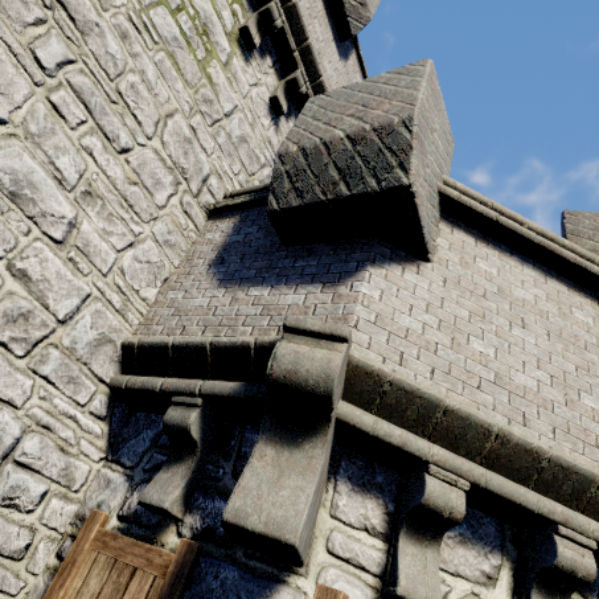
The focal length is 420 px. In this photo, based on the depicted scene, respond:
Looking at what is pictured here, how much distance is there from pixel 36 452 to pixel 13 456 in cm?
17

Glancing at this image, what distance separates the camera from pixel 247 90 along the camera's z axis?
6.27 metres

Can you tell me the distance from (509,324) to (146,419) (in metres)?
3.47

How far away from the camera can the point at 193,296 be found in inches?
167

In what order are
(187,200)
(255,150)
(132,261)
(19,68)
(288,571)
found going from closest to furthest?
(288,571)
(19,68)
(132,261)
(187,200)
(255,150)

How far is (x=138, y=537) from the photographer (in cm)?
310

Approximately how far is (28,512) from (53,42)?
393cm

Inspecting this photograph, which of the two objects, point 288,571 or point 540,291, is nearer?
point 288,571

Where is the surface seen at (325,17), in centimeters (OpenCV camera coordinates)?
(46, -511, 800)

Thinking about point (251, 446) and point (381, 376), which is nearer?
point (381, 376)

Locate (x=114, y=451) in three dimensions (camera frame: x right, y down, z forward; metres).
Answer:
(-1.75, 1.44, 3.83)

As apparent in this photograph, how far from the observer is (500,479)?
3.11m

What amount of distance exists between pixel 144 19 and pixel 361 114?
2647 mm

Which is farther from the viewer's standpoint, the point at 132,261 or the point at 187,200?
the point at 187,200

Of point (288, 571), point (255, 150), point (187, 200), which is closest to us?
point (288, 571)

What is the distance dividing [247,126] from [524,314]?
4.45 metres

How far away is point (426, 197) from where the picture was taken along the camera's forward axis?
3781mm

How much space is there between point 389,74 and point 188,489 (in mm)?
4297

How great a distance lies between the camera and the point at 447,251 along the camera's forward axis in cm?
410

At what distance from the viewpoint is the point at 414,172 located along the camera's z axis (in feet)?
11.3

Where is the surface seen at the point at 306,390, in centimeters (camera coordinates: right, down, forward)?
(4, 60, 275)

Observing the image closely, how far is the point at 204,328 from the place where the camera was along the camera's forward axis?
382 centimetres

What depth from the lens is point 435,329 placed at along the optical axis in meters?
3.51
